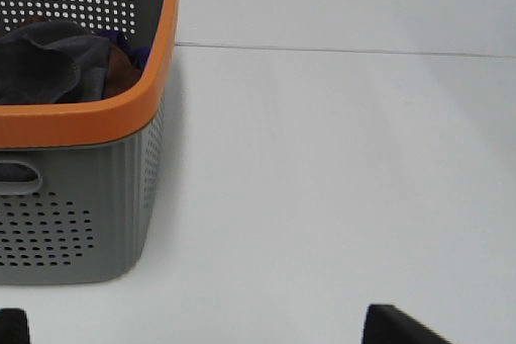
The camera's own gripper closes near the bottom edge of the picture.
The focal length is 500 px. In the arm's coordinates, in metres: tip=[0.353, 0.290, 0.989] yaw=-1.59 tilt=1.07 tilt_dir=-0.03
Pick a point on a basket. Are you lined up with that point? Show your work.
Basket: at (34, 122)
Going straight down, the gripper lands: below the picture
Offset right in the picture ≈ -0.086 m
Offset up in the picture ≈ 0.166 m
Picture right, in the arm's axes = (cos(yaw), sin(yaw)) = (cos(-1.59), sin(-1.59)) = (-0.019, -1.000)
Picture up, in the arm's axes = (-sin(yaw), cos(yaw)) = (1.000, -0.019)
Move = offset right × picture right + offset up × picture up = -0.086 × (-0.019, -1.000) + 0.166 × (1.000, -0.019) = (0.168, 0.083) m
Goal = tip + move = (0.353, 0.290) + (0.168, 0.083) = (0.521, 0.373) m
Distance to move = √(0.168² + 0.083²) = 0.187 m
Lined up (within 0.02 m)? 0.187 ≥ 0.02, so no
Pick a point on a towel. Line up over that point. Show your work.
Towel: at (34, 62)
Going straight down, the gripper lands: below the picture
Offset right in the picture ≈ -0.138 m
Offset up in the picture ≈ 0.341 m
Picture right, in the arm's axes = (cos(yaw), sin(yaw)) = (cos(-1.59), sin(-1.59)) = (-0.019, -1.000)
Picture up, in the arm's axes = (-sin(yaw), cos(yaw)) = (1.000, -0.019)
Move = offset right × picture right + offset up × picture up = -0.138 × (-0.019, -1.000) + 0.341 × (1.000, -0.019) = (0.344, 0.132) m
Goal = tip + move = (0.353, 0.290) + (0.344, 0.132) = (0.697, 0.422) m
Distance to move = √(0.344² + 0.132²) = 0.368 m
Lined up before the move (within 0.02 m)? 0.368 ≥ 0.02, so no
